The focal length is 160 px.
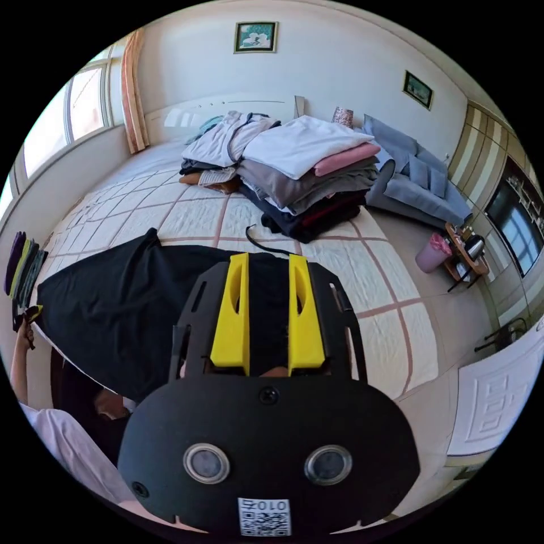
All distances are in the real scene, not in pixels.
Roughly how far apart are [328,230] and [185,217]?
1.681 ft

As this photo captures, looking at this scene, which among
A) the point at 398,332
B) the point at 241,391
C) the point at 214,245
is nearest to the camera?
the point at 241,391

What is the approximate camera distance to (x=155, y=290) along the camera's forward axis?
32.2cm

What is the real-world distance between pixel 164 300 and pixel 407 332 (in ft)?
2.00

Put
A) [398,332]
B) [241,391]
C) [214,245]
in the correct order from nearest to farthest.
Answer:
1. [241,391]
2. [398,332]
3. [214,245]

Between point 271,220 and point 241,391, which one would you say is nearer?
point 241,391

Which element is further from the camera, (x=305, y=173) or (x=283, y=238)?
(x=283, y=238)

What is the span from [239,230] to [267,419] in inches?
19.54

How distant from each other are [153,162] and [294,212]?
1597 millimetres

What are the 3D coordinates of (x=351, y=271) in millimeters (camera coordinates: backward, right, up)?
(-410, 217, 17)

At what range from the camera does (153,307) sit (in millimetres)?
302

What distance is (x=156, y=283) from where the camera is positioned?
0.33 meters

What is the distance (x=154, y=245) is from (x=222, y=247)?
0.22 metres

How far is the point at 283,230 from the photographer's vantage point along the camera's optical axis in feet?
1.60

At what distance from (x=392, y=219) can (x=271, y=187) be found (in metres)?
2.44

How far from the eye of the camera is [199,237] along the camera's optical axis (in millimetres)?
443

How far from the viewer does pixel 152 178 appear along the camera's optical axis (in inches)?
29.51

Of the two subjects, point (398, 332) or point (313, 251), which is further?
point (313, 251)

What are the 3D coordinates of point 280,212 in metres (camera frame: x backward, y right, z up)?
(-0.450, 0.020, 0.192)

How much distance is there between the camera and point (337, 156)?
31.8 centimetres

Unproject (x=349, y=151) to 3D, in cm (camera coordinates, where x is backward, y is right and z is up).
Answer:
(-32.0, 20.9, 34.6)

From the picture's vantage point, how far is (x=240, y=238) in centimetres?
46.2

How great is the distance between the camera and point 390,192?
1.55 metres
